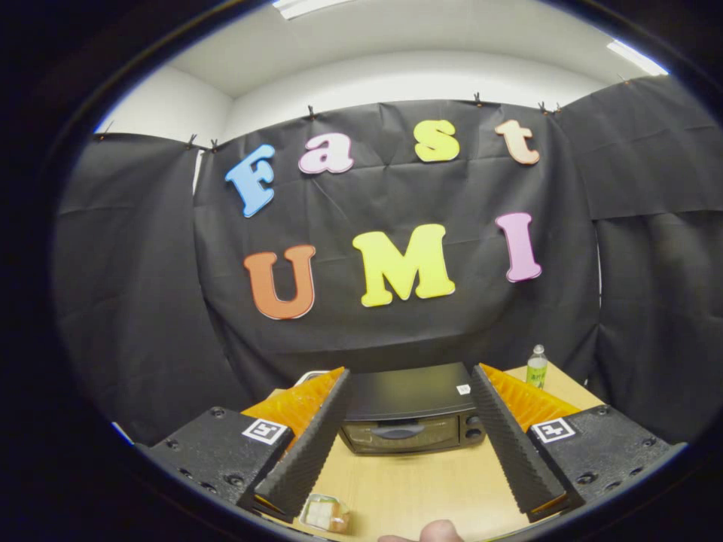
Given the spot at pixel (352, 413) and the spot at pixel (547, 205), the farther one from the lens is the spot at pixel (547, 205).
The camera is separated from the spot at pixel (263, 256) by 92.6cm.
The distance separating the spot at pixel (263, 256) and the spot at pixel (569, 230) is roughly 129.1cm.
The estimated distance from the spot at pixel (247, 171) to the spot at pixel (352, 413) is 112.3cm.
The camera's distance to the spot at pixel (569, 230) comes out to 73.3cm.
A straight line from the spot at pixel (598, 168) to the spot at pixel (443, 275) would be 94.8cm long.
